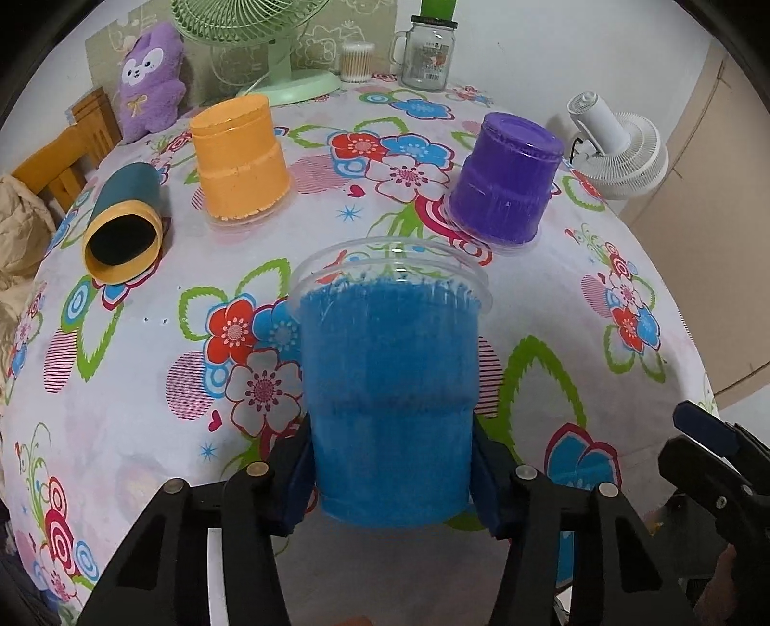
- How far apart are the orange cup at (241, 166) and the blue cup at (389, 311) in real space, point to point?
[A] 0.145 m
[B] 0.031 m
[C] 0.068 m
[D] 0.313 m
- A
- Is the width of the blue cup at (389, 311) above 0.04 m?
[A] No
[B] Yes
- B
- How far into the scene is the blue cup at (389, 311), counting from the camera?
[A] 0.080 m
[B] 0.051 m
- A
